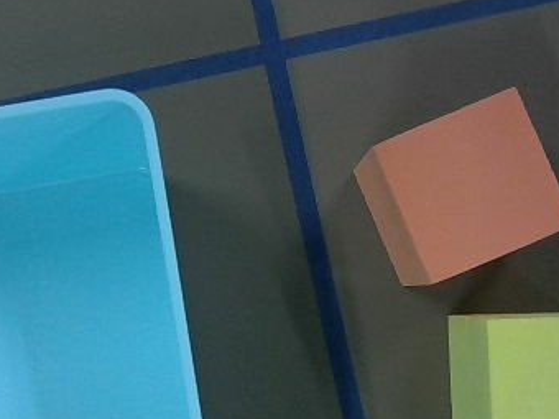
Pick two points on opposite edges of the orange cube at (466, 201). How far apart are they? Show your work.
Physical size ≈ 5.9 cm
Edge pixels: (432, 122), (490, 258)
Apparent size = √((490 - 432)² + (258 - 122)²) = 148 px
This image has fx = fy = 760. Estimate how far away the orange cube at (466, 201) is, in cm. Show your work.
Depth = focal length · physical size / apparent size = 760 · 5.9 / 148 = 30.3 cm
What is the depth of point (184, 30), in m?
0.365
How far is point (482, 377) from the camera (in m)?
0.311
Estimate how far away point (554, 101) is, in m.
0.361
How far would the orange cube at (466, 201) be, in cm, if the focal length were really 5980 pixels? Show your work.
Depth = focal length · physical size / apparent size = 5980 · 5.9 / 148 = 238.4 cm
